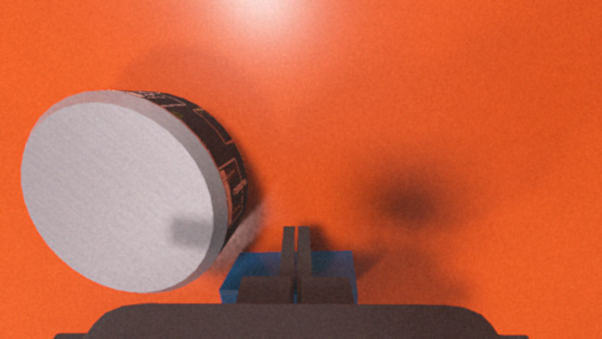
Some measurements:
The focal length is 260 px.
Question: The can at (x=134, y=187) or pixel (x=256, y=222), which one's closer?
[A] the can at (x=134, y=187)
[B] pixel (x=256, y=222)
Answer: A

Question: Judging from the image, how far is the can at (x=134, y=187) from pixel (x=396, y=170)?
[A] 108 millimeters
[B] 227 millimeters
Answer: A

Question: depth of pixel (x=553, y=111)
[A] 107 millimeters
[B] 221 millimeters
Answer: A

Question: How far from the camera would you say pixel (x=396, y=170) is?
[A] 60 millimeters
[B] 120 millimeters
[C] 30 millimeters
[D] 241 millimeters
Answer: B

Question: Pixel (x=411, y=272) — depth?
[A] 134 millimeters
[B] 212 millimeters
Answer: A

